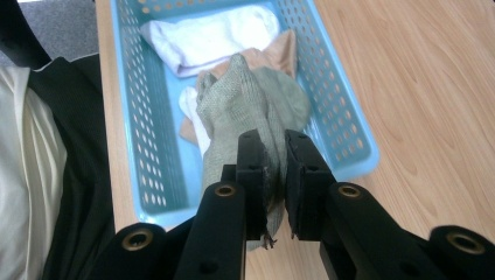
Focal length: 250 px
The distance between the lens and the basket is 289 millimetres.
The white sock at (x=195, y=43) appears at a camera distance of 332 millimetres.
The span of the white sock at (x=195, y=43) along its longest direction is 164 millimetres.
